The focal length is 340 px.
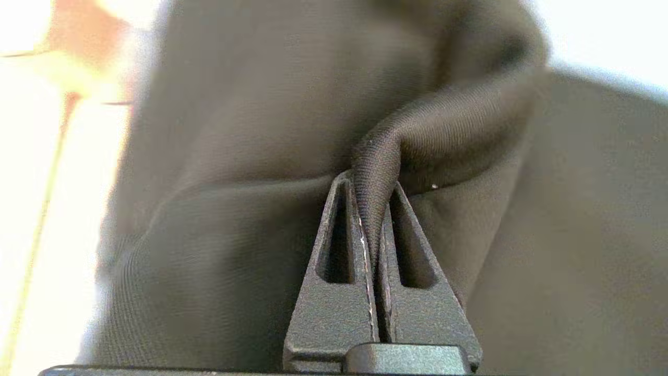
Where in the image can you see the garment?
(235,130)

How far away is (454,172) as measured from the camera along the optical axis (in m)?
0.168

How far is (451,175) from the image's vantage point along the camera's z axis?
16.9cm
